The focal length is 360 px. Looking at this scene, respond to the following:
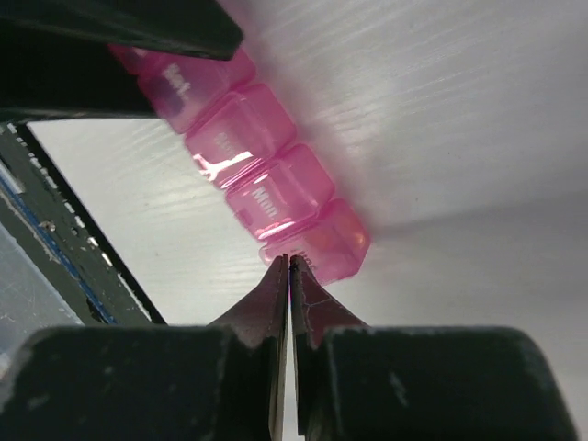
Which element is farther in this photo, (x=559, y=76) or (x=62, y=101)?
(x=62, y=101)

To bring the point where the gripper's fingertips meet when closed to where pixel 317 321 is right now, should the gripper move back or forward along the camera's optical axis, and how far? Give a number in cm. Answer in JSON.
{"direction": "back", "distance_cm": 6.8}

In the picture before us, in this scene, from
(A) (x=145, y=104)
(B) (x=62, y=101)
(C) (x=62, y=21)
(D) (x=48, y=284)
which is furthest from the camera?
(D) (x=48, y=284)

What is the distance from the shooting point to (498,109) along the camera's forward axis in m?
0.113

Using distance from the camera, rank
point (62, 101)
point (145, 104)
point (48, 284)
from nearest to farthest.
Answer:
point (62, 101), point (145, 104), point (48, 284)

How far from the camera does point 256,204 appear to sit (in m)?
0.145

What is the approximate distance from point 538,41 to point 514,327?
11.5cm

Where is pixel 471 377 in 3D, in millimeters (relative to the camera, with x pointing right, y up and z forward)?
(16, -14, 32)

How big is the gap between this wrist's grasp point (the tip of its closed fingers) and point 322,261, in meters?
0.014

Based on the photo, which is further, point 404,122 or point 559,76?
point 404,122

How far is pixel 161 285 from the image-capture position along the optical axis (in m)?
0.260

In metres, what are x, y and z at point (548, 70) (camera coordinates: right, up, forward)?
(0.073, 0.044, 0.103)

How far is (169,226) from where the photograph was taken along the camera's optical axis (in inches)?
8.63

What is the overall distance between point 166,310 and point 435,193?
22.2 cm

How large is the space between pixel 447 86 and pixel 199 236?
0.499ft

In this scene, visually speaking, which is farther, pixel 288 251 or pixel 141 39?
pixel 288 251

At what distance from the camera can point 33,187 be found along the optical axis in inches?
10.39

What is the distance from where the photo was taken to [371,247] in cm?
16.2

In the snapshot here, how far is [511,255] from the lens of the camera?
0.136 metres

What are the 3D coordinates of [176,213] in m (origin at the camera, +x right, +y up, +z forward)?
(-0.069, 0.005, 0.210)

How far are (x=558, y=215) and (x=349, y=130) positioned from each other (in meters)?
0.078

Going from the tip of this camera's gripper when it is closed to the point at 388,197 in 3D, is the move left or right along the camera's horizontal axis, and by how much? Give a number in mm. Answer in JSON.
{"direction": "right", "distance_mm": 40}

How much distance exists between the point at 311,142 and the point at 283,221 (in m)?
0.035

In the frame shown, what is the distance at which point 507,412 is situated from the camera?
3.0 cm

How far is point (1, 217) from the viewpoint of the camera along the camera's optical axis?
12.07 inches

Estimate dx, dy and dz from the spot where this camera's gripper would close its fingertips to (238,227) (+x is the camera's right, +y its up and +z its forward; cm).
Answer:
(-2.8, 1.4, 4.4)

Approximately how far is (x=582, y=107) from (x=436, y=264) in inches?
2.92
